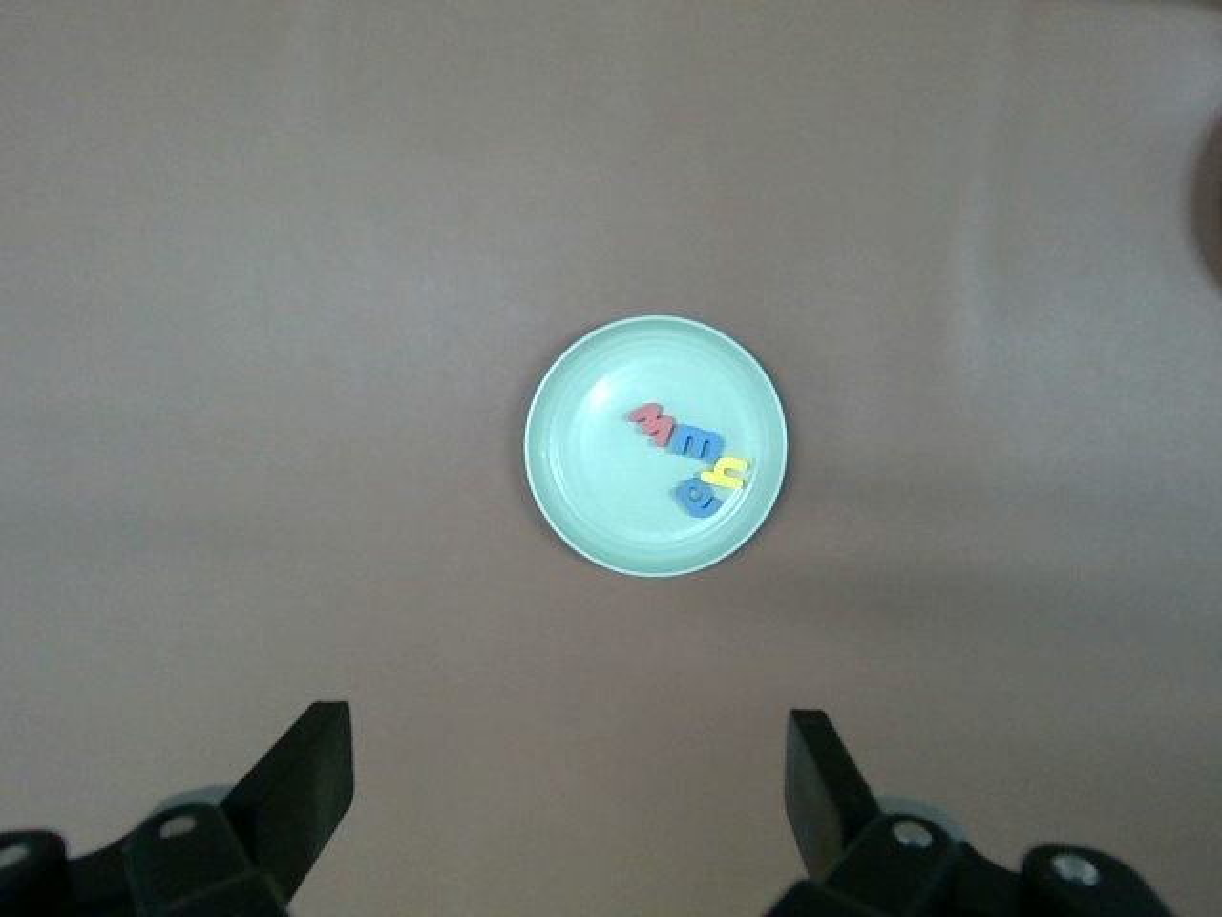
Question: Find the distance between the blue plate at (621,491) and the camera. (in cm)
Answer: 59.0 cm

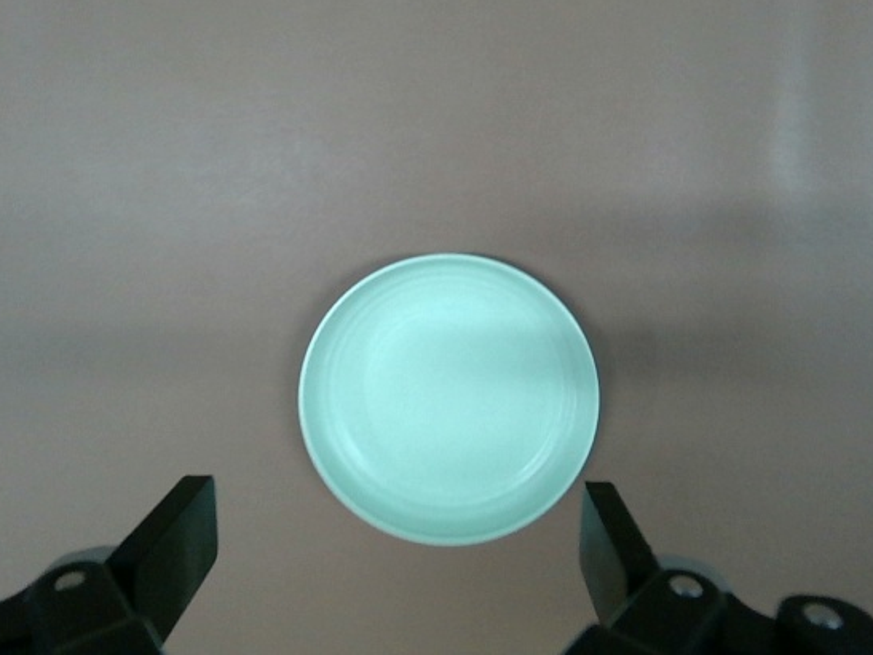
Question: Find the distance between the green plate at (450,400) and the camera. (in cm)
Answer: 43.3 cm

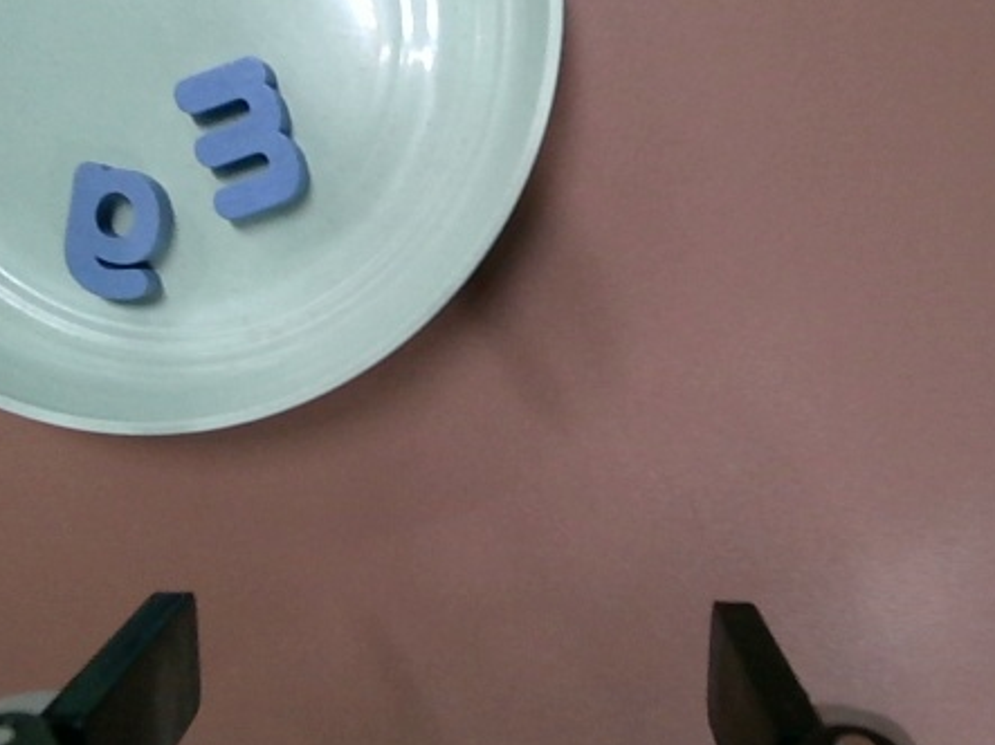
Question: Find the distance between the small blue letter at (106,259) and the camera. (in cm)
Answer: 22.0 cm

